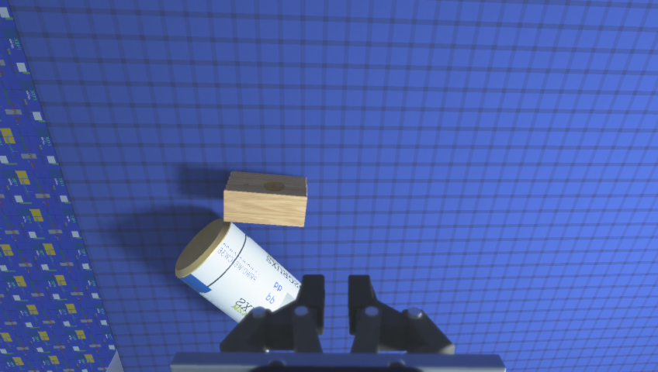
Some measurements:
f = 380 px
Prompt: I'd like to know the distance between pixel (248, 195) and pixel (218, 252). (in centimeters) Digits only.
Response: 5.3

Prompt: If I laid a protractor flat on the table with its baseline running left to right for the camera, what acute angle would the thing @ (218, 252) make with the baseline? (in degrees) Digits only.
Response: 52

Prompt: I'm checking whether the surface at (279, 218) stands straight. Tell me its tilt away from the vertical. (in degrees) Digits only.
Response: 90

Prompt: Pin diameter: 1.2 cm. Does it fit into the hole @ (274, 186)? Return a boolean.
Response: True

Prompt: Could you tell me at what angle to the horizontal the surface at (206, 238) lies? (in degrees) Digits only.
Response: 90

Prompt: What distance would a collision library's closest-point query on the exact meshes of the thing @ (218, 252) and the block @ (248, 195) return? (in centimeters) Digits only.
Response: 0.8

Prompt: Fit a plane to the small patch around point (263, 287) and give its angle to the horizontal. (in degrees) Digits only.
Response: 44

